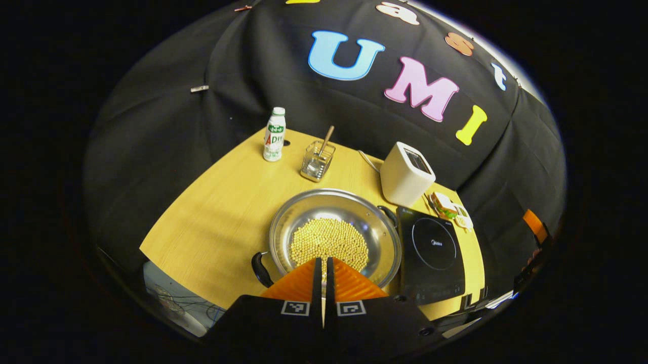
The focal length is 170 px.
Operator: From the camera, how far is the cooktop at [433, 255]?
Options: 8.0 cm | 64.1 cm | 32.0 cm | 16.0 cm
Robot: 32.0 cm
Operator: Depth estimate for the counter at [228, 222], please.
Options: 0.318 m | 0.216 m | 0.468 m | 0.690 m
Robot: 0.318 m
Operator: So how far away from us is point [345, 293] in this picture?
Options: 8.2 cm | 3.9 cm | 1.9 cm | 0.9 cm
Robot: 8.2 cm
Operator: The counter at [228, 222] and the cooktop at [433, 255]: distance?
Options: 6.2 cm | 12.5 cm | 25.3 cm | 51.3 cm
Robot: 51.3 cm
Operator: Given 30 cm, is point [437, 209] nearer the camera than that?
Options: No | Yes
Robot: No
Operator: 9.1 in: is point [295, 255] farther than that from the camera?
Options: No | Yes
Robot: Yes
